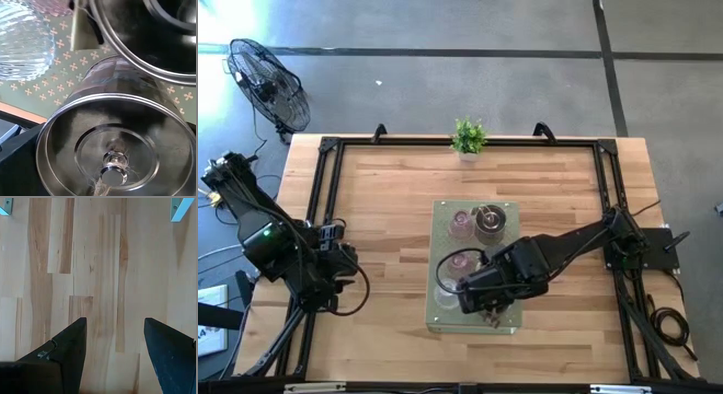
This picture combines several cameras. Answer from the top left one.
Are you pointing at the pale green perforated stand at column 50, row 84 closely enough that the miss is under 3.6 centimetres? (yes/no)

No.

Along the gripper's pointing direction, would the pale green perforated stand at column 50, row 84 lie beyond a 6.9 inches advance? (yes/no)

No.

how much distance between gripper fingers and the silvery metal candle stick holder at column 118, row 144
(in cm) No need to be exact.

3 centimetres.

